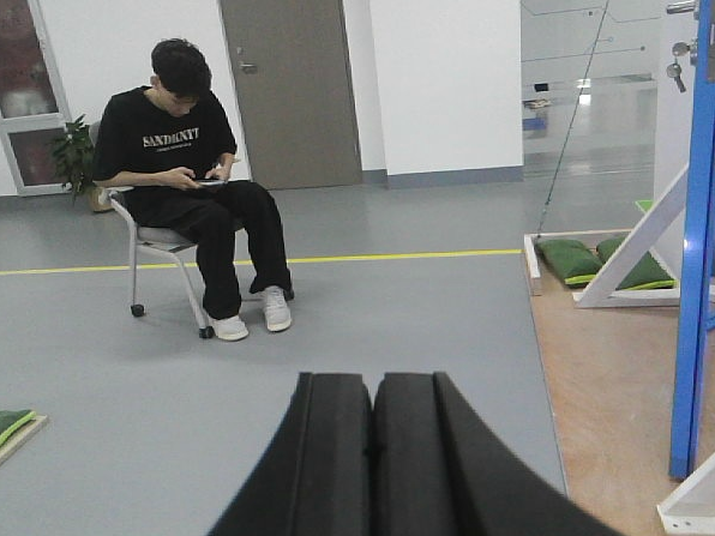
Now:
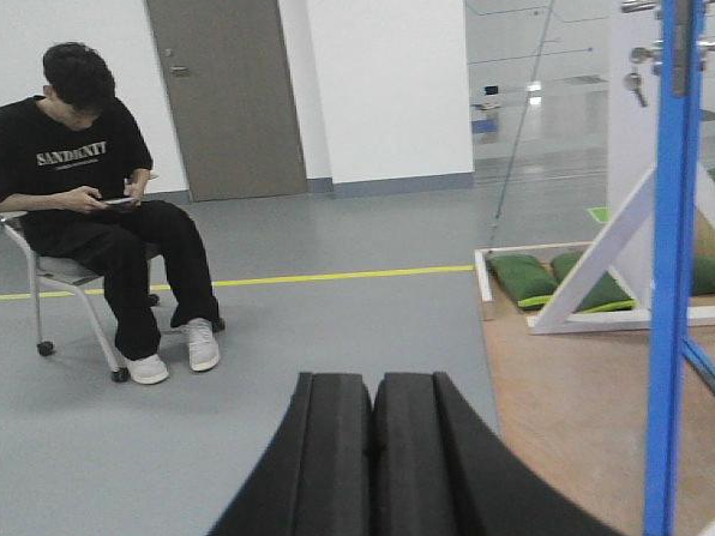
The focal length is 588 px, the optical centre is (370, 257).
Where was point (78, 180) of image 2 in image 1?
[175, 161]
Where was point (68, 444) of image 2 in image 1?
[168, 384]
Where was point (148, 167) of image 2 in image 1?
[232, 151]
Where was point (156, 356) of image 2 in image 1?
[237, 317]
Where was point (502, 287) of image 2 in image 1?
[549, 267]
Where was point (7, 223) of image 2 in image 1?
[113, 197]
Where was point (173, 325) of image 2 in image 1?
[251, 292]
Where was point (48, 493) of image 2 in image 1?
[156, 420]
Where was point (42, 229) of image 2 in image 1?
[144, 203]
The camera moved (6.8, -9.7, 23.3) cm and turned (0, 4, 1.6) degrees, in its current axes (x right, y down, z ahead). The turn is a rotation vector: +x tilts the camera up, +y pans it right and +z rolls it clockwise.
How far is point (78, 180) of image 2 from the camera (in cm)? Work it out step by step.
Match in image 1: (175, 161)
Lens distortion: small
Corrected for the turn = (175, 161) rotated by (0, -4, -1.6) degrees = (126, 165)
Disparity in x = 126 - 78 = 48 px
Pixels from centre = 126 - 370 = -244 px
Depth = (focal length * move right - pixels from centre * move ahead) / disparity = (588 * 6.8 - (-244) * 23.3) / 48 = (3998.4 - (-5685.2)) / 48 = 9683.6 / 48 = 201.7 cm
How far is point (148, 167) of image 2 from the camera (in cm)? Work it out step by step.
Match in image 1: (232, 151)
Lens distortion: small
Corrected for the turn = (232, 151) rotated by (0, -4, -1.6) degrees = (185, 153)
Disparity in x = 185 - 148 = 37 px
Pixels from centre = 185 - 370 = -185 px
Depth = (focal length * move right - pixels from centre * move ahead) / disparity = (588 * 6.8 - (-185) * 23.3) / 37 = (3998.4 - (-4310.5)) / 37 = 8308.9 / 37 = 224.6 cm
